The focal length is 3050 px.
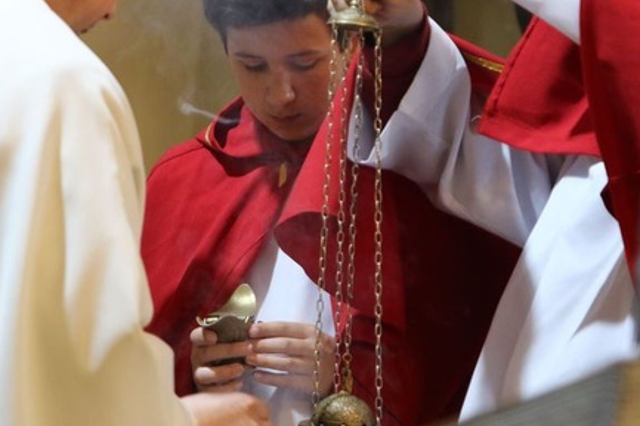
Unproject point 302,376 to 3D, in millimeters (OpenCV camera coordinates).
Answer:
(-34, 310, 5794)

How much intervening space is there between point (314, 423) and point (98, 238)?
1.06 m

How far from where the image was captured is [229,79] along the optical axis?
781 cm

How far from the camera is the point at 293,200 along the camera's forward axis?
5.83 metres

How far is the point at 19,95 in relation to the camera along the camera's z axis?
4.36 metres

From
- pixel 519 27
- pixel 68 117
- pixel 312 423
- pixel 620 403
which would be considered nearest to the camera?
pixel 620 403

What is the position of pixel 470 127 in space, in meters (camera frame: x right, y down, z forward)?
(0.29, -0.16, 5.80)

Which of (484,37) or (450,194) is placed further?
(484,37)

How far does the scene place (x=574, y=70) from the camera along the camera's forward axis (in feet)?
17.8

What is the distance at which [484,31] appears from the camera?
28.9ft

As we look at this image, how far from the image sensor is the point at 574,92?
540 cm

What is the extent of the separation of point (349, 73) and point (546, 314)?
0.73 m

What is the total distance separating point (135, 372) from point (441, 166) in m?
1.56

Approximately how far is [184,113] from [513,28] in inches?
41.4

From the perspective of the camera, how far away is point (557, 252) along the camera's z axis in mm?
5376

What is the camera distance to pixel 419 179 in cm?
588

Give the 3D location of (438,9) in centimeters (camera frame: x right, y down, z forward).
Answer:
(34, -59, 885)

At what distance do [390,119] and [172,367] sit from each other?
133 cm

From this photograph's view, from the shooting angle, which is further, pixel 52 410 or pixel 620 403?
pixel 52 410

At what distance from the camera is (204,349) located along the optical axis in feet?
19.4

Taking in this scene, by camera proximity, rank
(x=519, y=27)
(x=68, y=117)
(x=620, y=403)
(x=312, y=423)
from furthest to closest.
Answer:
(x=519, y=27), (x=312, y=423), (x=68, y=117), (x=620, y=403)

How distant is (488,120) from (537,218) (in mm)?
448

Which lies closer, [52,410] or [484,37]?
[52,410]
